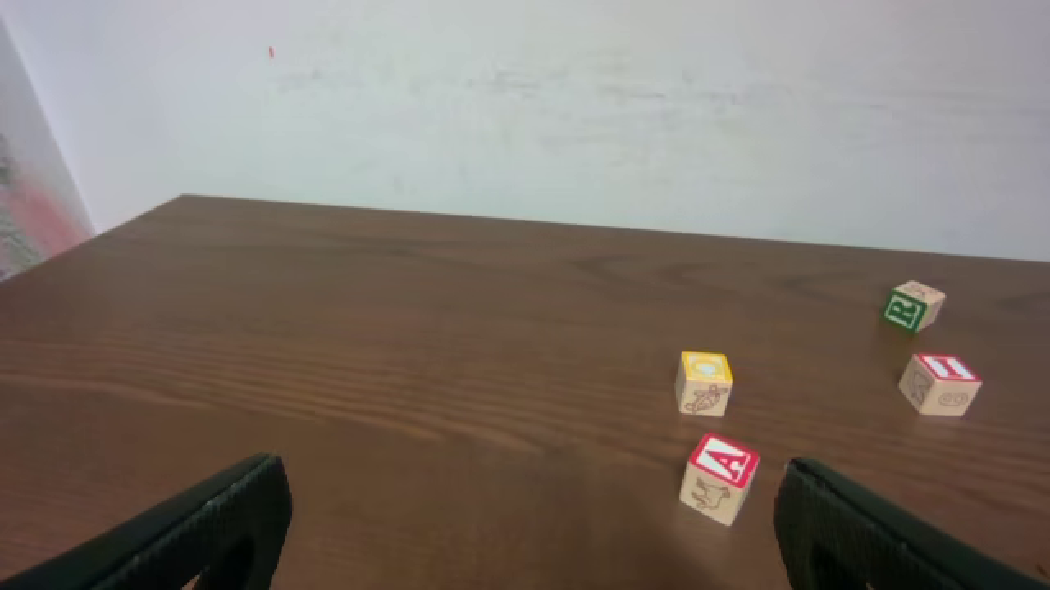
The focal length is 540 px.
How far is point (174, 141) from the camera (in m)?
0.678
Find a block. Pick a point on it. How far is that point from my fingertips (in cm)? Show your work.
Where the fingertips would meet: at (524, 484), depth ~ 9.5 cm
Block: at (724, 461), depth ~ 28.0 cm
Forward = object depth - fingertip depth = 28.0 - 9.5 = 18.5 cm
Right of the fingertips ~ 10.3 cm
Down from the fingertips ~ 5.4 cm
Distance = sqrt(forward**2 + right**2 + down**2) = sqrt(18.5**2 + 10.3**2 + 5.4**2) = 21.9 cm
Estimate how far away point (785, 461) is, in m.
0.319
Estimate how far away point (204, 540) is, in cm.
7.2
